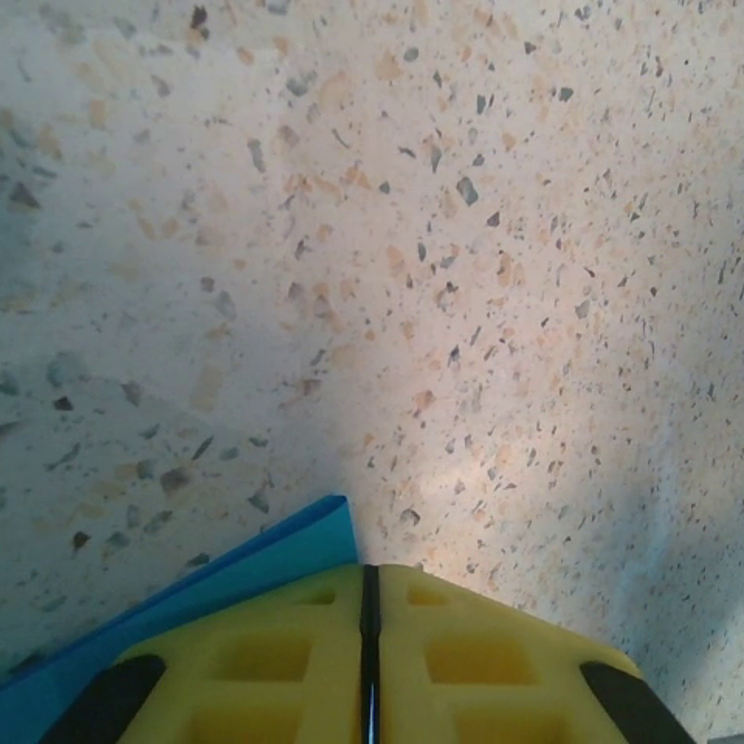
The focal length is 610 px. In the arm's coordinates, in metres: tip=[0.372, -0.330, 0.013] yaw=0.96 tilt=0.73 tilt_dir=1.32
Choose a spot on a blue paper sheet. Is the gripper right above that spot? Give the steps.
Blue paper sheet: pixel (312, 541)
Where the gripper would land: (361, 586)
Error right in the image ~ -0.010 m
Error up in the image ~ 0.013 m
Image right, in the arm's axes = (cos(yaw), sin(yaw)) = (cos(0.96), sin(0.96)) = (0.574, 0.819)
Image up, in the arm's axes = (-sin(yaw), cos(yaw)) = (-0.819, 0.574)
Move = error right * image right + error up * image up = -0.010 * (0.574, 0.819) + 0.013 * (-0.819, 0.574) = (-0.016, -0.001) m
New position = tip + move = (0.372, -0.330) + (-0.016, -0.001) = (0.356, -0.331) m
Distance to move = sqrt((-0.016)**2 + (-0.001)**2) = 0.016 m
Lined up (within 0.02 m)? 0.016 < 0.02, so yes
